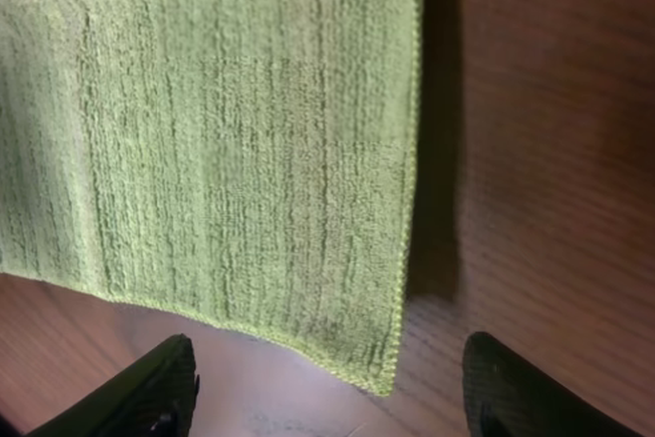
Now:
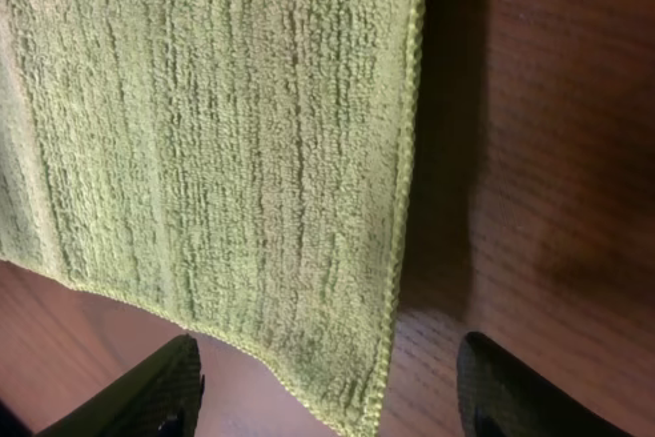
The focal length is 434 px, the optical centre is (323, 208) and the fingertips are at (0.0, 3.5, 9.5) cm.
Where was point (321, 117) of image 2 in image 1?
[343, 147]
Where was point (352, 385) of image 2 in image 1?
[372, 347]
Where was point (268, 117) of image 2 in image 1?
[300, 148]
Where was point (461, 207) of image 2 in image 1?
[448, 211]
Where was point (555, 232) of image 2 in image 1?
[517, 227]
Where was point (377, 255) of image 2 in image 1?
[388, 247]
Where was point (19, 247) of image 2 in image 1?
[58, 266]
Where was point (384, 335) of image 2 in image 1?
[396, 305]
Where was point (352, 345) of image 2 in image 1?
[369, 320]
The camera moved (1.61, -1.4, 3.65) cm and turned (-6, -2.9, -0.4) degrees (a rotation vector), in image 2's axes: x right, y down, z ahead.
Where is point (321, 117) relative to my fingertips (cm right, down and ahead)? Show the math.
Match in image 1: (343, 147)
Lens distortion: small
Without the rotation = (343, 147) rotated by (6, 2.9, 0.4) degrees = (366, 100)
Disparity in x = 366 - 321 = 45 px
Pixels from centre = 366 - 323 = 43 px
Depth = (focal length · move right - pixels from centre · move ahead) / disparity = (434 · 1.61 - 43 · 3.65) / 45 = (698.74 - 156.95) / 45 = 541.79 / 45 = 12.0 cm
Right of the camera = (x - centre x) · depth / focal length = (321 - 323) · 12.0 / 434 = -0.1 cm
Down from the camera = (y - centre y) · depth / focal length = (117 - 208) · 12.0 / 434 = -2.5 cm
From the fingertips = (right, down, depth) - fingertips = (-0.1, -2.5, 12.0) - (0.0, 3.5, 9.5) = (-0.1, -6.0, 2.5) cm
Is that point where the fingertips would close? no
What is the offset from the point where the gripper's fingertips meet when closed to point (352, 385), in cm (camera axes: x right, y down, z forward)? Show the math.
Match in image 1: (372, 347)
Lens distortion: small
Without the rotation = (372, 347) rotated by (6, 2.9, 0.4) degrees = (392, 300)
Disparity in y = 300 - 385 = -85 px
Pixels from centre = 300 - 208 = 92 px
Depth = (focal length · move down - pixels from centre · move ahead) / disparity = (434 · (-1.4) - 92 · 3.65) / (-85) = (-607.6 - 335.8) / (-85) = -943.4 / (-85) = 11.1 cm
Right of the camera = (x - centre x) · depth / focal length = (352 - 323) · 11.1 / 434 = 0.7 cm
Down from the camera = (y - centre y) · depth / focal length = (385 - 208) · 11.1 / 434 = 4.5 cm
From the fingertips = (right, down, depth) - fingertips = (0.7, 4.5, 11.1) - (0.0, 3.5, 9.5) = (0.7, 1.0, 1.6) cm
Is that point where the fingertips would close? maybe
